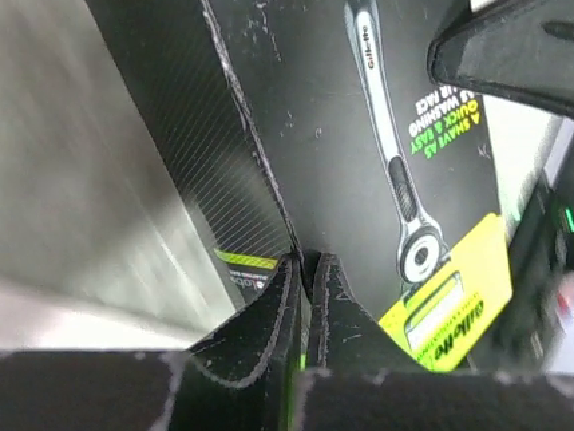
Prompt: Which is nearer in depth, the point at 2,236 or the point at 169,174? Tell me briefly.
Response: Closer: the point at 2,236

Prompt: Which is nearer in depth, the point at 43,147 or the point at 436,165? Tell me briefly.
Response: Closer: the point at 43,147

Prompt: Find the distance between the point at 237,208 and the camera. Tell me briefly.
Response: I'd say 14.8 cm.

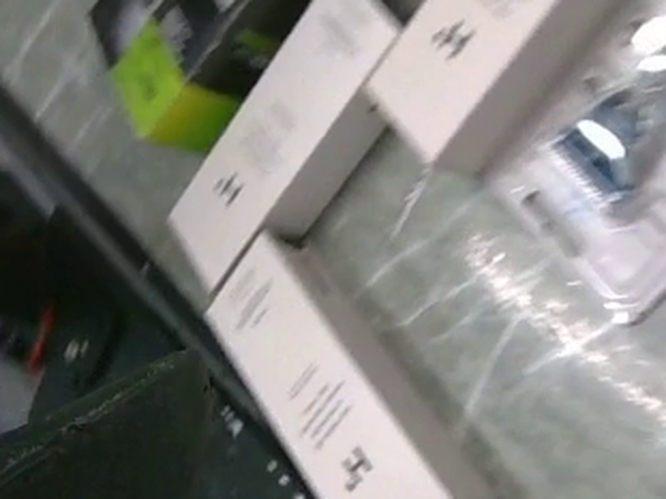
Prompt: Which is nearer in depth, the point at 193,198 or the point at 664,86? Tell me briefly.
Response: Closer: the point at 664,86

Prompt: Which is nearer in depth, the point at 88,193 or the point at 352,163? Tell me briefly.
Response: Closer: the point at 352,163

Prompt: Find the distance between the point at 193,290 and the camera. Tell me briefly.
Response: I'd say 50.4 cm.

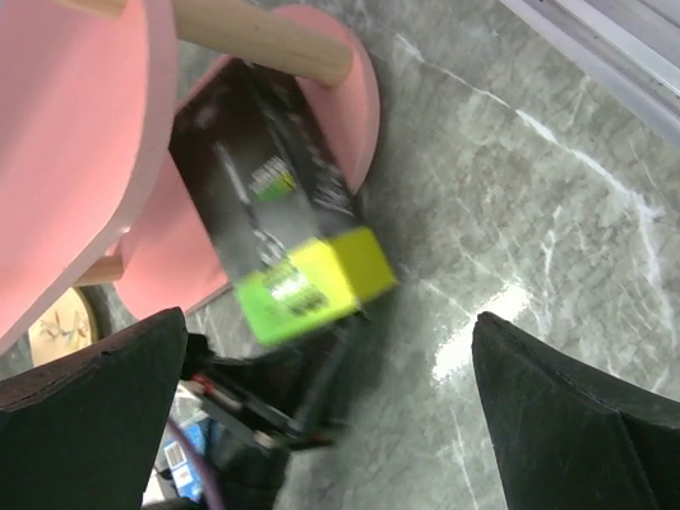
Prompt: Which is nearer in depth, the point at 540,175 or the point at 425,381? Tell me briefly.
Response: Closer: the point at 540,175

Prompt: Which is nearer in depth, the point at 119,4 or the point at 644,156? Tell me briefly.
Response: Closer: the point at 119,4

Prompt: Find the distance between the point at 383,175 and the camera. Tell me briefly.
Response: I'd say 37.7 cm.

